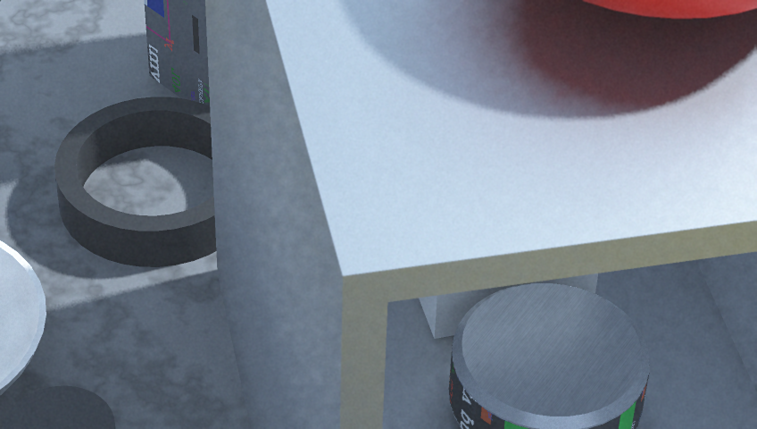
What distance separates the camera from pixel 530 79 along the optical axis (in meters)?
0.601

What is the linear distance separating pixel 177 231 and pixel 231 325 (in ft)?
0.190

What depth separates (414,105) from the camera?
59.2cm

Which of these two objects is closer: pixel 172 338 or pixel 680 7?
pixel 680 7

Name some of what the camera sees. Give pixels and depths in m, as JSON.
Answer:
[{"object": "can", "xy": [547, 362], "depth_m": 0.836}]

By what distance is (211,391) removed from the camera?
2.896ft

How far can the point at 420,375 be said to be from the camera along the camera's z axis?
87.5 centimetres

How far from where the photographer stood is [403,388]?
0.870 meters

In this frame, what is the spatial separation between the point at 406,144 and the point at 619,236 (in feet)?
0.230

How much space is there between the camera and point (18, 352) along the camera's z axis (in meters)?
0.877

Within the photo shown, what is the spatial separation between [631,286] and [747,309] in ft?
0.216

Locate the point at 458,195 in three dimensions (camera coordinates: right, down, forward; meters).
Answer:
(0.023, -0.005, 0.564)

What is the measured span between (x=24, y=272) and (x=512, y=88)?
0.363 meters

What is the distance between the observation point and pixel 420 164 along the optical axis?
573 millimetres

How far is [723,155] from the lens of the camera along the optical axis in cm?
57.9

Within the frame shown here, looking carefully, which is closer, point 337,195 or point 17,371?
point 337,195

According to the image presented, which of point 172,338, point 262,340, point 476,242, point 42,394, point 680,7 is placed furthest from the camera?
point 172,338

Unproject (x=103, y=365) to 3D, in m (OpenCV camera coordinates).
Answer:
(-0.125, 0.069, 0.892)
